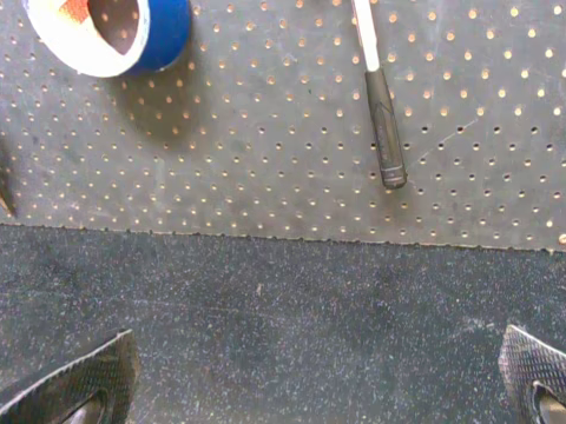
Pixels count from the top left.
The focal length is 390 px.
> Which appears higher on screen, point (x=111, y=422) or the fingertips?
The fingertips.
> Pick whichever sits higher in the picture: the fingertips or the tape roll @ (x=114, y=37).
The tape roll @ (x=114, y=37).
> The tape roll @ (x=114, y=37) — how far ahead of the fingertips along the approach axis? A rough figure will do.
About 25 cm.
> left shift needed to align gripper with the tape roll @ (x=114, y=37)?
Yep.
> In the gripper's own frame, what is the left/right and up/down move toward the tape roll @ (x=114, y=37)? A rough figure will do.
Left: 17 cm; up: 5 cm.
